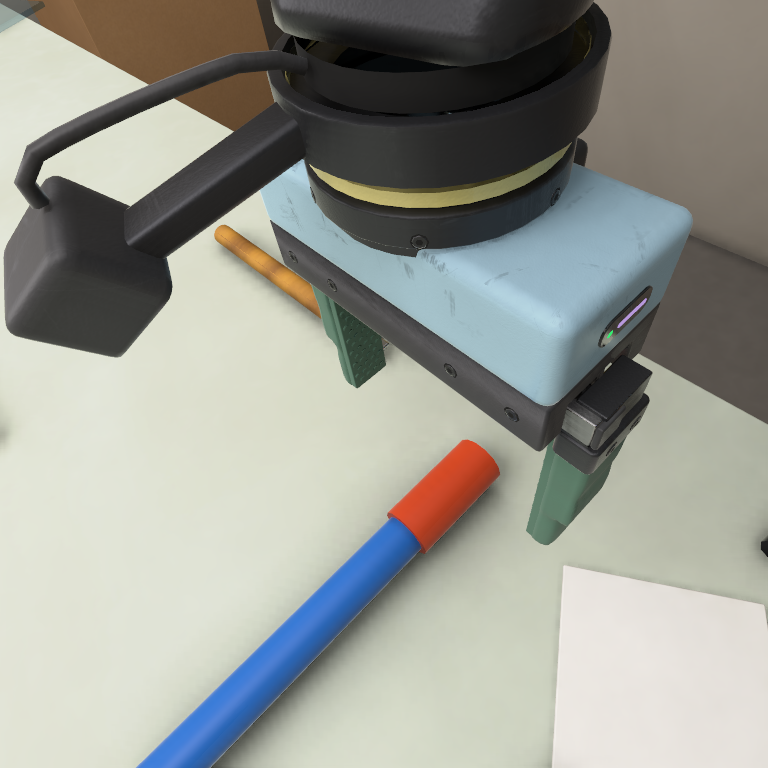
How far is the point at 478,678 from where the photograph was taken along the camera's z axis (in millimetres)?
249

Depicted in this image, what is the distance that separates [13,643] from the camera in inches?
11.11

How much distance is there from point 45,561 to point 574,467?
0.30m

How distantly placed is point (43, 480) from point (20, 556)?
48mm

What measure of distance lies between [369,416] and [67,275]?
0.833 ft

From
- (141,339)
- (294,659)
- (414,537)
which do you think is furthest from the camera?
(141,339)

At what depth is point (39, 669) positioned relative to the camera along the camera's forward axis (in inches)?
10.75

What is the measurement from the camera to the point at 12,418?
372 millimetres

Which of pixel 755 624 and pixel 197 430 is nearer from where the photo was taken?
pixel 755 624

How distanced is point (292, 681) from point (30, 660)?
0.467 ft

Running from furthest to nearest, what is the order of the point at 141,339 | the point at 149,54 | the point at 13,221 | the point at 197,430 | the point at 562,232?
the point at 149,54 > the point at 13,221 > the point at 141,339 > the point at 197,430 > the point at 562,232

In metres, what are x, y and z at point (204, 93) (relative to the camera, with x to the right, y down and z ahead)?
(-0.601, -0.973, 1.822)

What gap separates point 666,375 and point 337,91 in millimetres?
299

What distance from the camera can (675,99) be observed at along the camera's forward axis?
1296 millimetres

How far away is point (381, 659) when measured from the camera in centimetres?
25.8

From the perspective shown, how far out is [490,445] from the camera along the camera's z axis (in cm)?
31.9

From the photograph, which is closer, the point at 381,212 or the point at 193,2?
the point at 381,212

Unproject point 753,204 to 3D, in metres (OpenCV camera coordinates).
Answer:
(0.894, -0.434, 1.316)

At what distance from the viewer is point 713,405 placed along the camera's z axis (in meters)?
0.32

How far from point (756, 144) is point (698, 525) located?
1.32 meters

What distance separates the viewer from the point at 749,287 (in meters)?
1.35

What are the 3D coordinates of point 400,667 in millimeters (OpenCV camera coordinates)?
(8, 133, 255)

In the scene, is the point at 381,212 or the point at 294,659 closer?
the point at 381,212
